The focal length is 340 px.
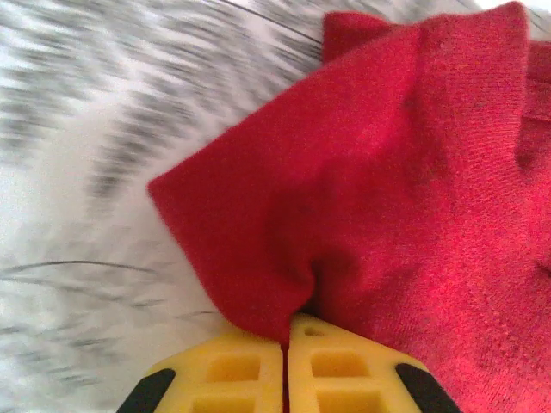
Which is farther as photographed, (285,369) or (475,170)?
(475,170)

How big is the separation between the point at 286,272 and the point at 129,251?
3.7cm

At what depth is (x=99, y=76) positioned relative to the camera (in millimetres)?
69

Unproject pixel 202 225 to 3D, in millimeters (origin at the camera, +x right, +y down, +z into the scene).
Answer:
(-18, 4, 78)

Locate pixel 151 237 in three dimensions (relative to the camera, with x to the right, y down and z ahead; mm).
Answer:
(-30, 7, 79)

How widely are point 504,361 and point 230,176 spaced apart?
0.103 metres

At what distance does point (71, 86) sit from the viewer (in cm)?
6.7

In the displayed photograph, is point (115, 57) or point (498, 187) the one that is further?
point (498, 187)

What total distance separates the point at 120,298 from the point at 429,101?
0.305ft

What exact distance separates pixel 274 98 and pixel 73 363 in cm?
7.9

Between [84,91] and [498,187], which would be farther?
[498,187]

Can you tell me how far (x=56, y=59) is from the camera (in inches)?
2.58

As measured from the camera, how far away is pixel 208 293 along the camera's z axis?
0.081m

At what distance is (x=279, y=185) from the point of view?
8.1 cm

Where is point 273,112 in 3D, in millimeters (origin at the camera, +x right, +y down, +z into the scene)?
(-1, -22, 79)

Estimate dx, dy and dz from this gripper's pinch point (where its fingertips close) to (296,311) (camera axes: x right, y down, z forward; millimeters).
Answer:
(3, -7, -5)

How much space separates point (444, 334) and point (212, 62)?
0.317 ft

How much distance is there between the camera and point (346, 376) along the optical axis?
0.229 feet

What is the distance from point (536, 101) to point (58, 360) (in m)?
0.151

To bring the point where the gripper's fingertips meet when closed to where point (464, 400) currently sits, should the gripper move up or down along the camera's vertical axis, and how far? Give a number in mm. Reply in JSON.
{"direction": "down", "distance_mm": 26}

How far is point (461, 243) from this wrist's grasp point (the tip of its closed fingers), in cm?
5.7

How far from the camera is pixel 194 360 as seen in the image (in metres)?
0.067

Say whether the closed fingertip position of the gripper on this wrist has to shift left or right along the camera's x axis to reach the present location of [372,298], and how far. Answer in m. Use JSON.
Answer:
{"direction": "right", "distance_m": 0.023}

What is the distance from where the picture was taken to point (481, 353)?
10.3cm

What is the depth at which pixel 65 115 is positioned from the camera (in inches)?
2.67
